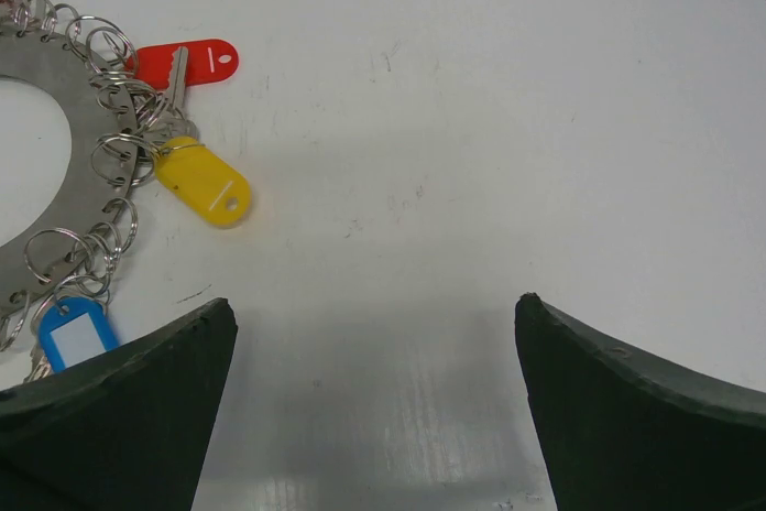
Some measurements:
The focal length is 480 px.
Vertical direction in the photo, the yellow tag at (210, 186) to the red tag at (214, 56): up.
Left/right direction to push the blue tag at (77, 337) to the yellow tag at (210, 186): right.
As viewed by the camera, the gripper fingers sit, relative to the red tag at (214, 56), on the right.
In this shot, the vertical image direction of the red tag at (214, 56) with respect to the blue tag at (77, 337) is up.
